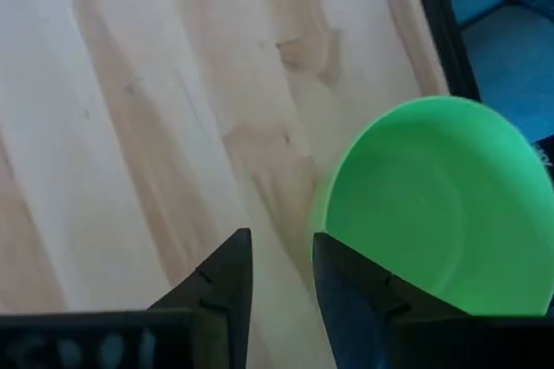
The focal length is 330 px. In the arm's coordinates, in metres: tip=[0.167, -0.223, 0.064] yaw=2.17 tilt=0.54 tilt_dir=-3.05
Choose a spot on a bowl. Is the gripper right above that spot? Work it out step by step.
Bowl: at (443, 205)
Spot straight below the gripper: (242, 238)
Offset right in the picture ≈ 0.114 m
Offset up in the picture ≈ 0.019 m
Picture right, in the arm's axes = (cos(yaw), sin(yaw)) = (cos(2.17), sin(2.17)) = (-0.564, 0.826)
Picture up, in the arm's axes = (-sin(yaw), cos(yaw)) = (-0.826, -0.564)
Move = offset right × picture right + offset up × picture up = 0.114 × (-0.564, 0.826) + 0.019 × (-0.826, -0.564) = (-0.080, 0.083) m
Target = tip + move = (0.167, -0.223) + (-0.080, 0.083) = (0.087, -0.140) m
Length of the move = √((-0.080)² + 0.083²) = 0.115 m
Lined up (within 0.02 m)? 0.115 ≥ 0.02, so no
